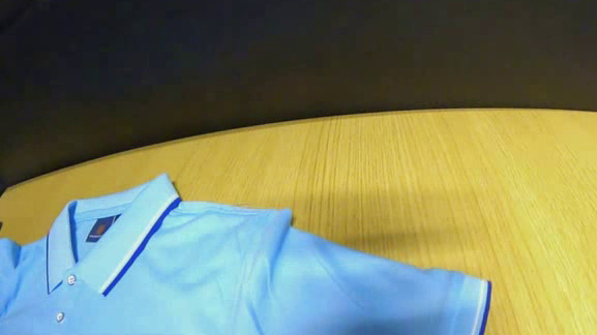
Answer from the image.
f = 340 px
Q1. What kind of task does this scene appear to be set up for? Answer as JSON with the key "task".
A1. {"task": "handling laid-out clothing, probably folding or flattening it"}

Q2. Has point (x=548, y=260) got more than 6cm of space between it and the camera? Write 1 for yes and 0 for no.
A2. 1

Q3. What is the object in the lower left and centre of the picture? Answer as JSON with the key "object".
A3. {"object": "light blue polo shirt"}

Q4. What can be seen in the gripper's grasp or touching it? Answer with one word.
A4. Nothing

